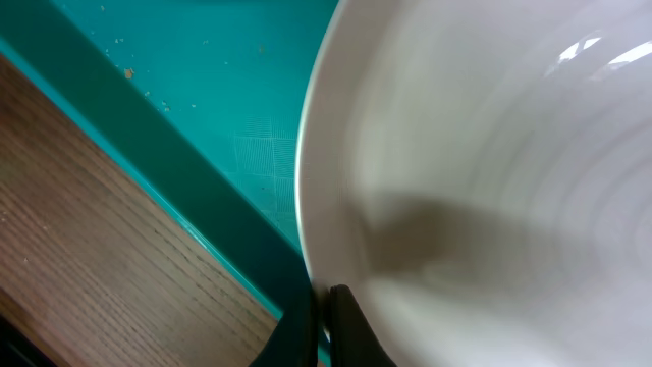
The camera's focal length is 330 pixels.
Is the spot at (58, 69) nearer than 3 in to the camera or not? No.
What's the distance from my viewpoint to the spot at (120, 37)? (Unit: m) 0.101
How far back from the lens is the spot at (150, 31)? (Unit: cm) 9.8
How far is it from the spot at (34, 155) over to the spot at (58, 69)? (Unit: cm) 5.4
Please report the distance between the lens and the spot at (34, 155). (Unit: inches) 5.2
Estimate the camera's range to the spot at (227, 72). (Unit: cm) 9.8
